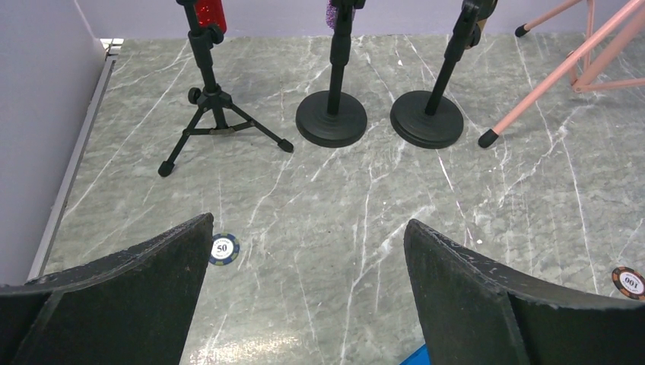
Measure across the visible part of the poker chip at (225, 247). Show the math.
Physical size ≈ 3.8 cm
Edge pixels: (222, 264), (228, 233)
Size in the image = √((228 − 222)² + (264 − 233)²) = 32 px
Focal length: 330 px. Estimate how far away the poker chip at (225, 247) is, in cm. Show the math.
Depth = focal length × physical size / size in the image = 330 × 3.8 / 32 = 39.2 cm
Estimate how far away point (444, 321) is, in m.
0.100
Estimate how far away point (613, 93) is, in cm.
59.5
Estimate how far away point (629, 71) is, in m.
0.637
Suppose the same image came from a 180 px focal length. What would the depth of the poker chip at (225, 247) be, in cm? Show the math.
Depth = focal length × physical size / size in the image = 180 × 3.8 / 32 = 21.4 cm
